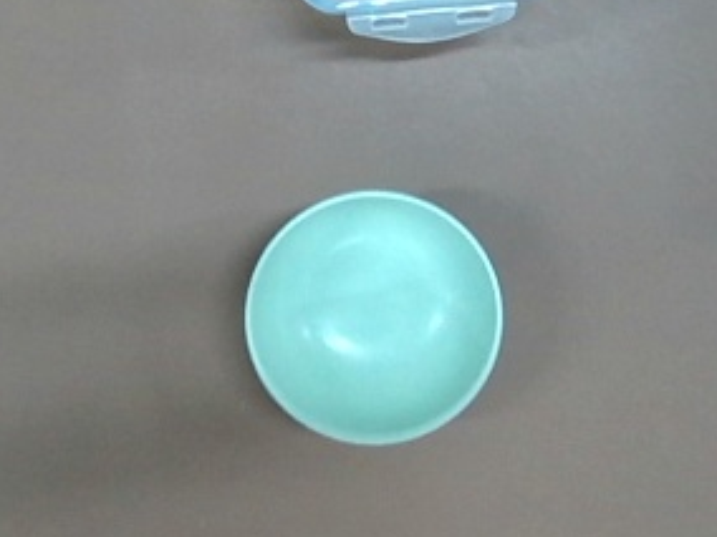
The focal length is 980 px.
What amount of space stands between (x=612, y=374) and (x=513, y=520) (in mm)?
105

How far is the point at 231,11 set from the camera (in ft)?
1.772

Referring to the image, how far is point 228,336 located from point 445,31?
0.690 ft

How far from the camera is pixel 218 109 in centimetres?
54.8

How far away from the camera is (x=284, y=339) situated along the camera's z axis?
21.58 inches

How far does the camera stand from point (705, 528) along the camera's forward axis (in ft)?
1.888

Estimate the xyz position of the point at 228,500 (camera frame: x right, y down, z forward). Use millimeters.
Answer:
(-77, 138, 579)

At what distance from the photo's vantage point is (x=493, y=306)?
534 mm

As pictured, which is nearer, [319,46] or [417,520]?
[319,46]

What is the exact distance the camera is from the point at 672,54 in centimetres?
54.0

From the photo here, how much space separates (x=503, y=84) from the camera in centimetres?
54.6

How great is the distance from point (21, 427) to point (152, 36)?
0.240 meters

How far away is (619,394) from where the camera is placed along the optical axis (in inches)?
22.30

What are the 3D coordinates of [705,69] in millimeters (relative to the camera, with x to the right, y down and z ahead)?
(193, -111, 541)

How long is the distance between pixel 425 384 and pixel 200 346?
0.432ft

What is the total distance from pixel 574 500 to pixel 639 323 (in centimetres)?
11.1

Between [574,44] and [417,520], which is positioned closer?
[574,44]

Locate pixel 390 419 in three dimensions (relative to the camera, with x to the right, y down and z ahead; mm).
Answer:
(18, 85, 547)

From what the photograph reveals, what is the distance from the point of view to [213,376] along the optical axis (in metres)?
0.569

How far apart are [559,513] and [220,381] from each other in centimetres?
21.4
